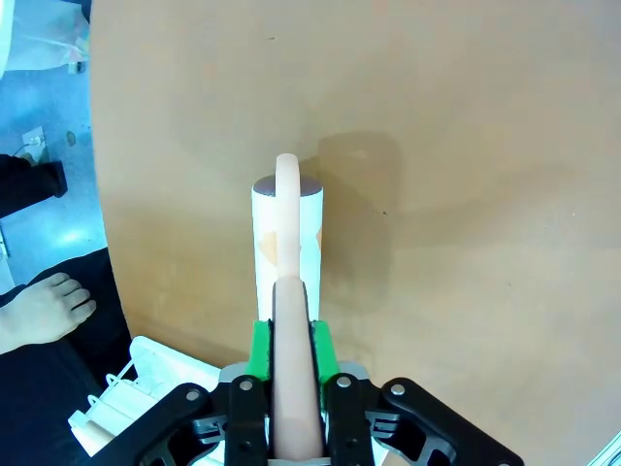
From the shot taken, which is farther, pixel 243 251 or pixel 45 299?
pixel 45 299

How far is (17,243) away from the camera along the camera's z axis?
5.805 ft

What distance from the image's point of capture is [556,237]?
0.196m

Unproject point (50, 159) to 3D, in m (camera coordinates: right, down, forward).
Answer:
(-1.205, -0.366, 1.276)

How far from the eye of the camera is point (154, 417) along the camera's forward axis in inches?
3.64

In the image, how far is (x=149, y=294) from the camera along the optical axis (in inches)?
13.68

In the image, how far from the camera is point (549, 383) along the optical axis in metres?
0.247

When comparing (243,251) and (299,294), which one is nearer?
(299,294)

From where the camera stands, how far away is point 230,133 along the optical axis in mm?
239

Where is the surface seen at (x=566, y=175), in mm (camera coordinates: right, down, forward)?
(162, -40, 178)

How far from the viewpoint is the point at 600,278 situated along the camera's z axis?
0.194 meters

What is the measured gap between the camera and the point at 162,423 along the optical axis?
0.091m

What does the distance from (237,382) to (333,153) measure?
159 mm

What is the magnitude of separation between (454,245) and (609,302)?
14.4 cm

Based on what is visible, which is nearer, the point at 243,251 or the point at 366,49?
the point at 366,49

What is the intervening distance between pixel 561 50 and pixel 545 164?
2.89 inches

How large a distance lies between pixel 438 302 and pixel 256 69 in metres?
0.211
